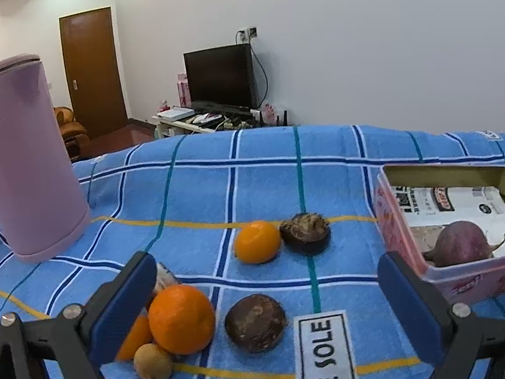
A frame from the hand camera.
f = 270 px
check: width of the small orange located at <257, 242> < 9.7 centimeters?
Yes.
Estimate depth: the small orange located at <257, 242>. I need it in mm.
About 219 millimeters.
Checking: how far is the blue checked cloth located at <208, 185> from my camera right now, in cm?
About 30.6 centimeters.
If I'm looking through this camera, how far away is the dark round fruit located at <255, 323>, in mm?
About 148 millimeters.
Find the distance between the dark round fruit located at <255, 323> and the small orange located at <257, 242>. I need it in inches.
About 3.1 inches.
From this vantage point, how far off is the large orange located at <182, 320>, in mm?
About 136 millimeters.
